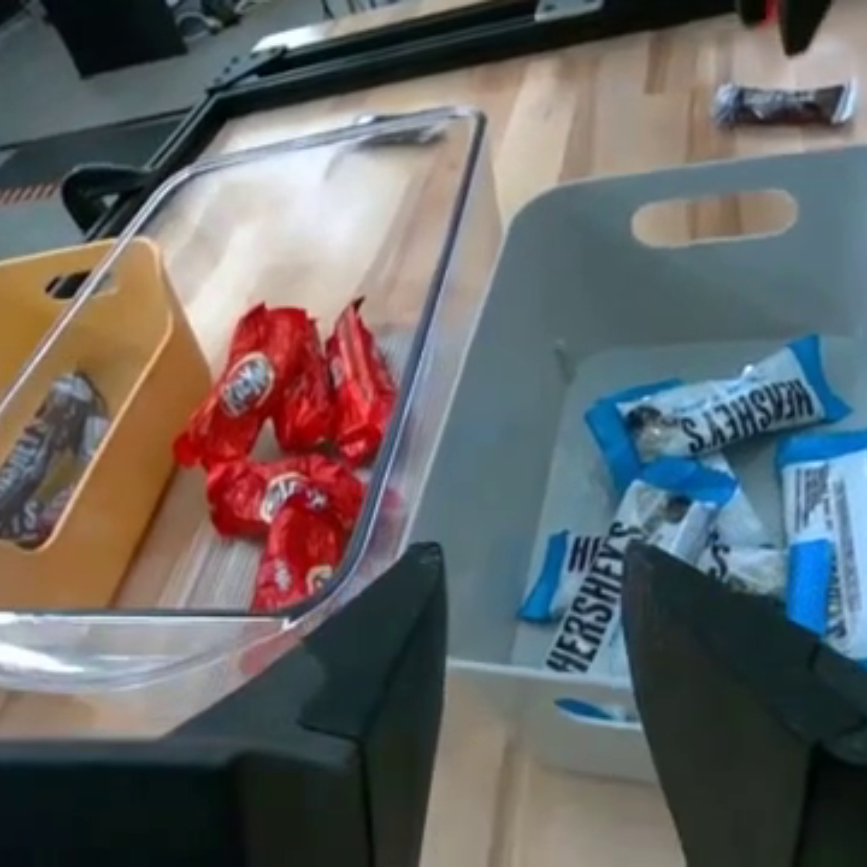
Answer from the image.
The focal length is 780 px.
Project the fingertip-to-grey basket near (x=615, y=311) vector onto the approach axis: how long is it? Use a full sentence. Measured along the approach axis, the fingertips are short of the grey basket near (x=615, y=311) by 22.5 cm.
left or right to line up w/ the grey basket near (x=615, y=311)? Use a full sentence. For alignment with the grey basket near (x=615, y=311), the direction of travel is right.
